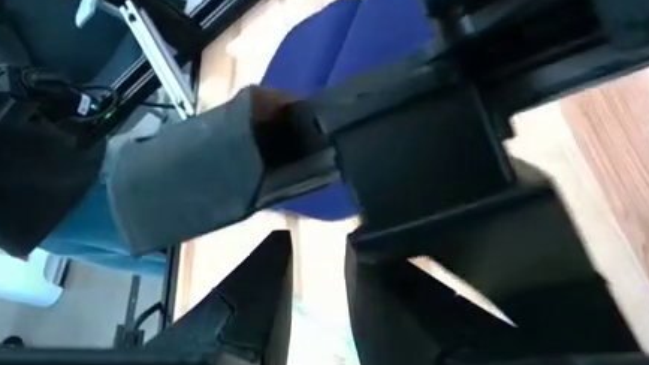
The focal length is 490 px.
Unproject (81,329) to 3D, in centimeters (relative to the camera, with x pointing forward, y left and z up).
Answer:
(220.2, 115.2, -69.9)

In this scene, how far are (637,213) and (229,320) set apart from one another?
0.209 metres

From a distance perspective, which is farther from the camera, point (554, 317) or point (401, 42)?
point (401, 42)

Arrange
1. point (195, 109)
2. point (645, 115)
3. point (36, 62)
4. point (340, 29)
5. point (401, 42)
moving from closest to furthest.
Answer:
point (645, 115), point (401, 42), point (340, 29), point (195, 109), point (36, 62)

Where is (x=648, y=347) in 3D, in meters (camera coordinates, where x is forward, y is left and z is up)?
(0.194, -0.119, -0.061)

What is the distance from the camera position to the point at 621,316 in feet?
0.248

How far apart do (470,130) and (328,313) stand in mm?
242

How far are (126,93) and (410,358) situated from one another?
70.0 centimetres

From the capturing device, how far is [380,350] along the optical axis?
8.5 cm

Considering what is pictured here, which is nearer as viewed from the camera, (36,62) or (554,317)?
(554,317)

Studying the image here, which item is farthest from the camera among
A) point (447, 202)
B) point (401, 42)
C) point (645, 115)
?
point (401, 42)

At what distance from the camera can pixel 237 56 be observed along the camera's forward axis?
1.734 ft

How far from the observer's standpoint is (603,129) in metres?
0.241

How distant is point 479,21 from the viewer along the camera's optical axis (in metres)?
0.070

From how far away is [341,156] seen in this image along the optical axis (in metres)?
0.075

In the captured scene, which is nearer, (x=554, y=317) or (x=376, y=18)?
(x=554, y=317)

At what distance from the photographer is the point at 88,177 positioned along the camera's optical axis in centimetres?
71.5

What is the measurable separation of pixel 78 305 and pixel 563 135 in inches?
100.63

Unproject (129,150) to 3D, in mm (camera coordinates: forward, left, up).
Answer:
(80, 34, 6)

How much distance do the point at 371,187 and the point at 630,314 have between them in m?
0.178

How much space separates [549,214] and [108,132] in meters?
0.739

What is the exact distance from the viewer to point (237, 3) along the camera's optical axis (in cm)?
55.9

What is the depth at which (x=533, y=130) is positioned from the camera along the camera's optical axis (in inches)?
10.37
